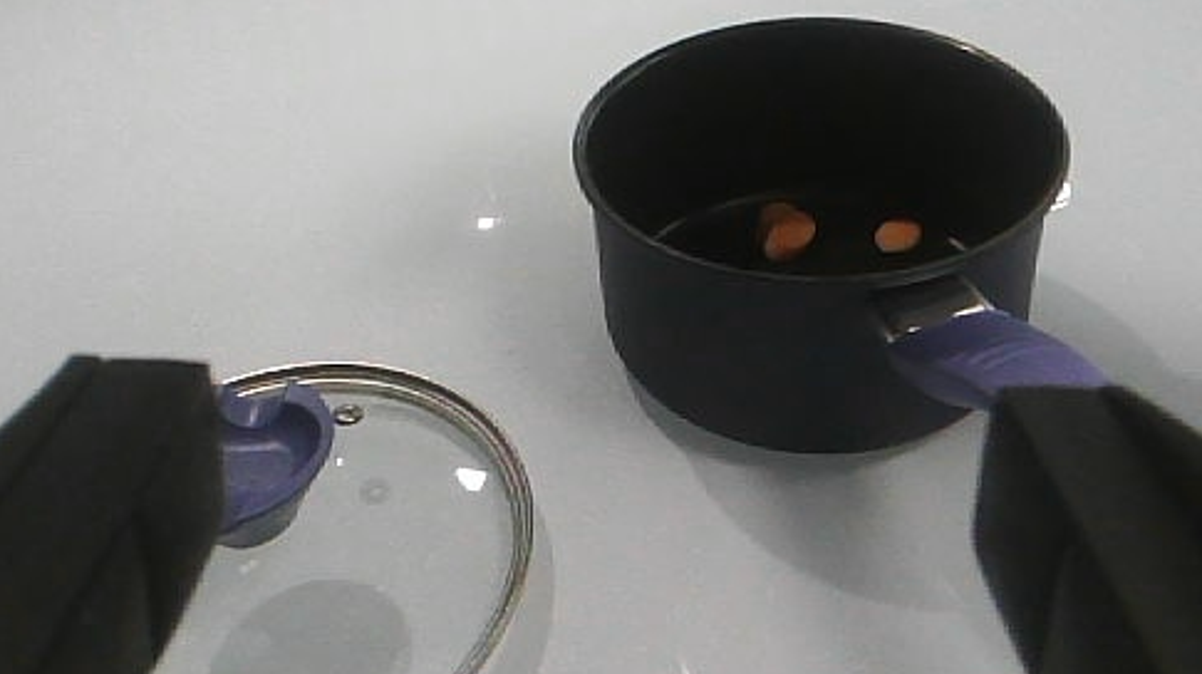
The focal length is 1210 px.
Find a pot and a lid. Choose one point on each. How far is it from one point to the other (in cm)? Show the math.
Pot: pixel (841, 345), depth ~ 37.5 cm
Lid: pixel (328, 635), depth ~ 38.0 cm
Offset in the image plane ~ 18.3 cm
Depth offset = 38.0 - 37.5 = 0.5 cm
Straight-line distance = sqrt(offset in the image plane**2 + depth offset**2) = sqrt(18.3**2 + 0.5**2) = 18.3 cm
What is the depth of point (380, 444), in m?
0.443
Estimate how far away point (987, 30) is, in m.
0.659
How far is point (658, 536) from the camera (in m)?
0.399
